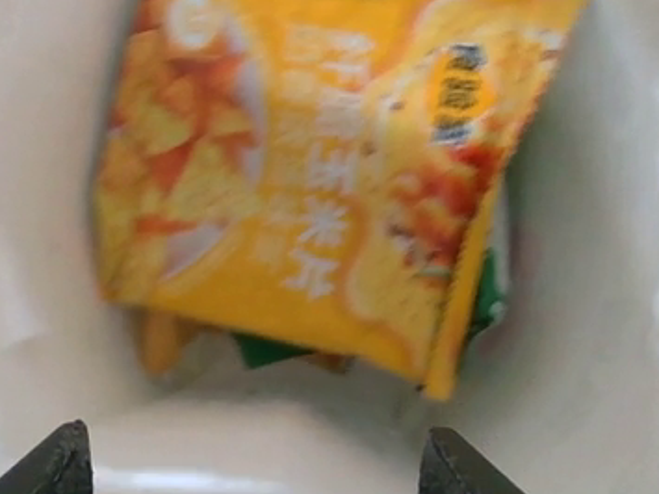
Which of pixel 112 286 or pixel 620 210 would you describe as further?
pixel 112 286

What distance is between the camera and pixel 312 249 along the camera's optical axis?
0.830ft

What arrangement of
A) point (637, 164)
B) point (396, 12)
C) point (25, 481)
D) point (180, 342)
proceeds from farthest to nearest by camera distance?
point (180, 342)
point (396, 12)
point (637, 164)
point (25, 481)

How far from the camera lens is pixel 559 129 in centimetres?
26.6

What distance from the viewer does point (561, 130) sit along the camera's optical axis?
10.40 inches

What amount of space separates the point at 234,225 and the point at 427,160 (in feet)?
0.23

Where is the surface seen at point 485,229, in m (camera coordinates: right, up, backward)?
(0.049, 0.006, -0.240)

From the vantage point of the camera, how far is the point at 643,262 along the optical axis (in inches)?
8.03

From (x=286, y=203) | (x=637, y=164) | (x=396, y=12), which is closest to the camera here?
(x=637, y=164)

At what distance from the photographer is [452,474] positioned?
8.4cm

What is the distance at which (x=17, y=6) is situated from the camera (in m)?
0.19

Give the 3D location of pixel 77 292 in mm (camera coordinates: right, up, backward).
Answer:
(-89, -16, -251)

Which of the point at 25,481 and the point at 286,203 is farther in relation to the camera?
the point at 286,203

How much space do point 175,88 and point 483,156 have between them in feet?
0.36

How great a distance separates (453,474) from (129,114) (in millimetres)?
215

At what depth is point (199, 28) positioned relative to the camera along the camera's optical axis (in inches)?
9.80

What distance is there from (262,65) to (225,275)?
75mm

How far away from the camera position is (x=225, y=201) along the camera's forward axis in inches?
10.19

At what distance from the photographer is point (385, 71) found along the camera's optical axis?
0.769ft

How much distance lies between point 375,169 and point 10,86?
0.12m

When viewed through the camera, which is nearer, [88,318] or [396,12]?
[396,12]

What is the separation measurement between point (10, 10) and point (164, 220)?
0.10 m

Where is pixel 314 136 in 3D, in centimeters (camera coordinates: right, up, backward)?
(-0.5, 3.7, -24.6)
